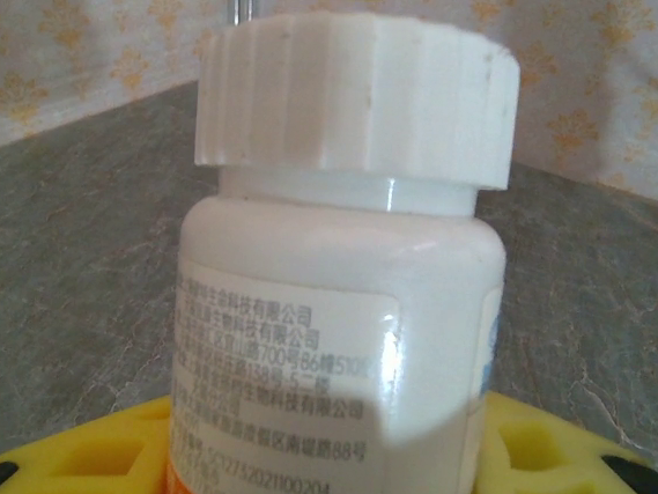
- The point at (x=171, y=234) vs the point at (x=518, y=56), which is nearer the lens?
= point at (x=171, y=234)
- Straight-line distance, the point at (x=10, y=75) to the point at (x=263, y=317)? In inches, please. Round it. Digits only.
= 20
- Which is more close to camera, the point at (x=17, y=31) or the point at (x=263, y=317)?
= point at (x=263, y=317)
